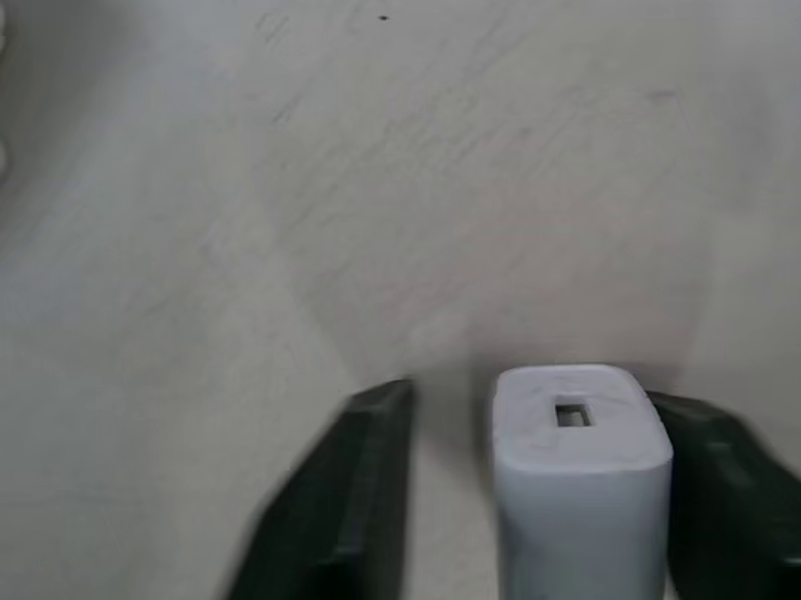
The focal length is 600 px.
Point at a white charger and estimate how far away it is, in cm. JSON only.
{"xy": [581, 487], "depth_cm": 7.5}
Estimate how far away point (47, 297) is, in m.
0.10
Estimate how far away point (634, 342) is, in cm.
10.4
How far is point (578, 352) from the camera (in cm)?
10.5
